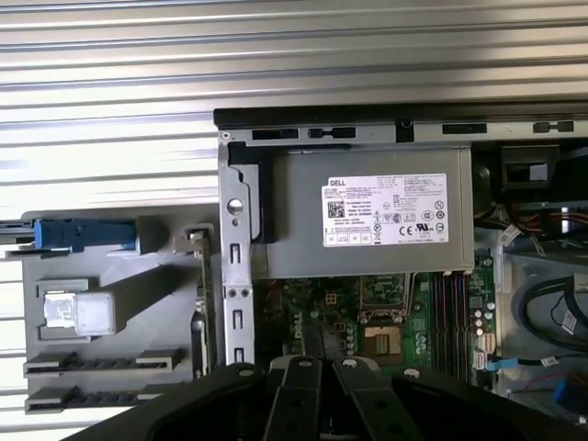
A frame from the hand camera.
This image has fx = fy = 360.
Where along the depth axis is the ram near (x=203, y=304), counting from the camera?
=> Its depth is about 298 mm.
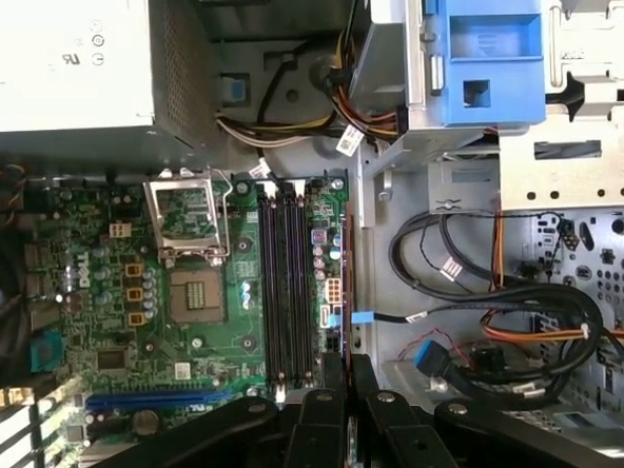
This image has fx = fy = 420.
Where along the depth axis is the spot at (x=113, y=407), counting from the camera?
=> Its depth is about 313 mm.
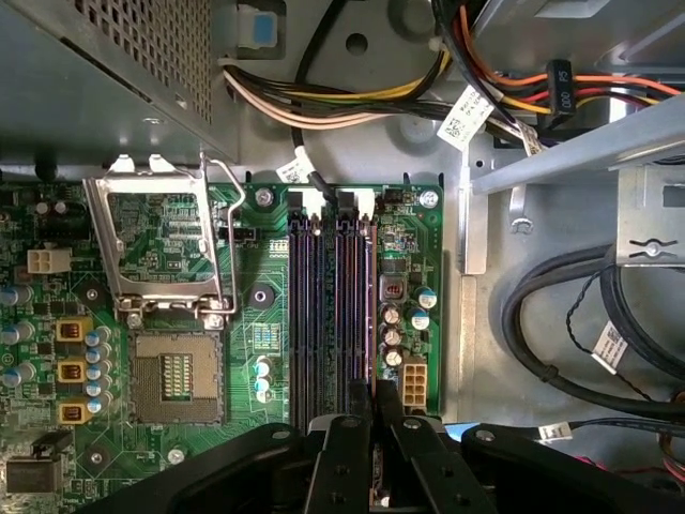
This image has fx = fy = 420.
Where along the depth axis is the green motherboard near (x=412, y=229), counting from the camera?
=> Its depth is about 186 mm.
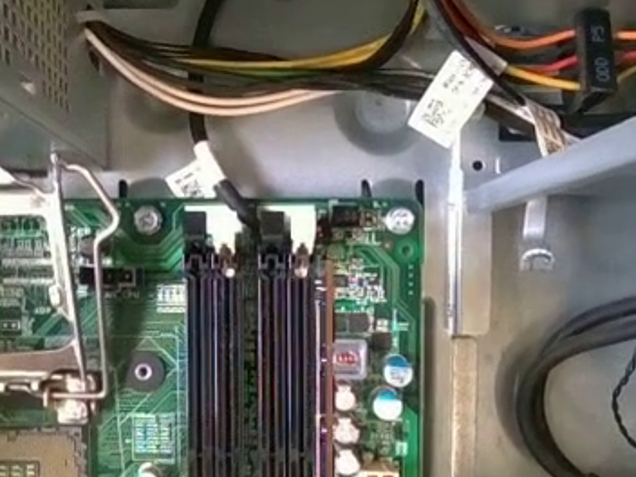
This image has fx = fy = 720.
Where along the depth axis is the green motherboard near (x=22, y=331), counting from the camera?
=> Its depth is about 198 mm.
